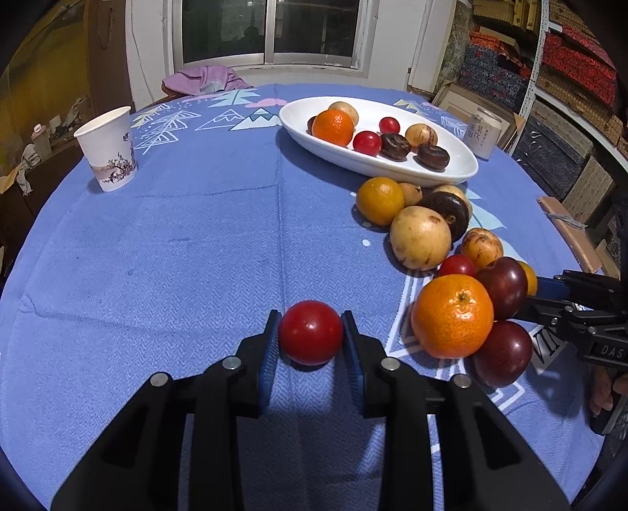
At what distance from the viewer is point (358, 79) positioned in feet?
3.767

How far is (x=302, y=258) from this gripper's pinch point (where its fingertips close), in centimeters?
4.6

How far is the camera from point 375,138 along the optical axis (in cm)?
22.1

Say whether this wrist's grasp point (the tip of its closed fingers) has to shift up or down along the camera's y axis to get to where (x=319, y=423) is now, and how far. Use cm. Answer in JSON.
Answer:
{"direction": "down", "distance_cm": 4.3}

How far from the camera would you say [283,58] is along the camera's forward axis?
105.2cm

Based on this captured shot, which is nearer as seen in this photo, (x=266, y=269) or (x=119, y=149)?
(x=266, y=269)

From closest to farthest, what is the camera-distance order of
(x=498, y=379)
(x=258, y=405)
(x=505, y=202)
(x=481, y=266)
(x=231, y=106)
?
(x=258, y=405)
(x=498, y=379)
(x=481, y=266)
(x=505, y=202)
(x=231, y=106)

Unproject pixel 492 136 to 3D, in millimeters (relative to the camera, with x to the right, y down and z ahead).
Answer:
(325, -220, 298)

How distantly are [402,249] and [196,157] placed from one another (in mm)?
242

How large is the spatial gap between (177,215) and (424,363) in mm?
209

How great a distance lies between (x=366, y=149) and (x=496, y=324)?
0.651 ft

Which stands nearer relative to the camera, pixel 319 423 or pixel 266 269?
pixel 319 423

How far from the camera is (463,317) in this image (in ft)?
0.319

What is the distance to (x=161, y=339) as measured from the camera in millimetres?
114

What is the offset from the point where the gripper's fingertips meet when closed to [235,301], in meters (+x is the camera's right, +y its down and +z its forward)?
(-0.043, -0.010, 0.004)

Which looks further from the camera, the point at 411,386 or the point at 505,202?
the point at 505,202

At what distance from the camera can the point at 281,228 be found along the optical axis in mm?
176

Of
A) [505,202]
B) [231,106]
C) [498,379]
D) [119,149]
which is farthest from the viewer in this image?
[231,106]

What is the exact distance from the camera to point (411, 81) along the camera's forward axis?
115.8cm

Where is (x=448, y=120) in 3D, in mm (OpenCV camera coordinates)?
(348, -347, 461)

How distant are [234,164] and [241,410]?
0.230 m

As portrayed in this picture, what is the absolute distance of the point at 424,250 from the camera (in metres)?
0.141

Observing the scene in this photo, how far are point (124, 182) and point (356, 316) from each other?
0.911 ft

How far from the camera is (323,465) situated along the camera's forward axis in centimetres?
8.1

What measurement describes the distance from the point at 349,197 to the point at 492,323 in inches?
5.99

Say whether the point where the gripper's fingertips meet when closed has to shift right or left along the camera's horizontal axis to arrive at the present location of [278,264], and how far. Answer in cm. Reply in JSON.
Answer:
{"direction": "left", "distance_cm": 2.0}

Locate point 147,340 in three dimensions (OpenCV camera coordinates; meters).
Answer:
(-0.094, 0.047, 0.111)
